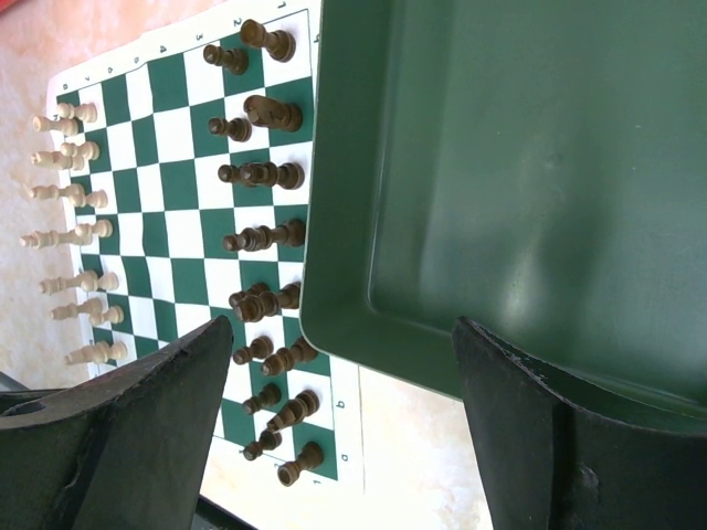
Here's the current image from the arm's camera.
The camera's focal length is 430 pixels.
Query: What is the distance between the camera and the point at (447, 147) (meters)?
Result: Looking through the camera, the point at (447, 147) is about 0.217 meters away.
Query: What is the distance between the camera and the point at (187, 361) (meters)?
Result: The z-distance from the camera to the point at (187, 361) is 0.106 meters.
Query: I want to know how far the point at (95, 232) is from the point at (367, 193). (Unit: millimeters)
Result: The estimated distance from the point at (367, 193) to the point at (95, 232) is 275 millimeters.
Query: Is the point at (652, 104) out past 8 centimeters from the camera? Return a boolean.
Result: true
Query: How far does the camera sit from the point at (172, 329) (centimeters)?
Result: The distance between the lens and the point at (172, 329) is 36.0 centimeters.
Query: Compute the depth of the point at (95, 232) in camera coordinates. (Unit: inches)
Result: The depth of the point at (95, 232) is 14.9 inches.
